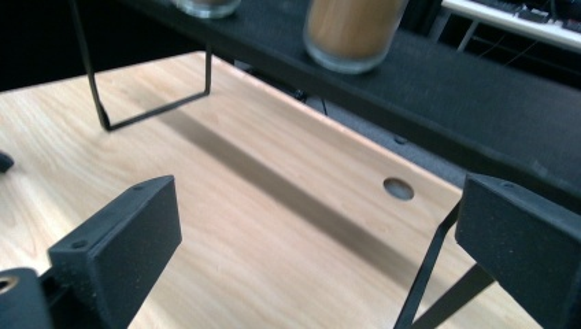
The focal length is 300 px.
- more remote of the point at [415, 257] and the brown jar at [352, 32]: point at [415, 257]
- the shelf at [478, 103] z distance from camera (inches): 7.5
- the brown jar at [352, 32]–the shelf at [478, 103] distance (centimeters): 9.4
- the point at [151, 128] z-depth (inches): 16.9
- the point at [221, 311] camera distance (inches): 10.1
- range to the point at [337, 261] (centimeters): 31.6
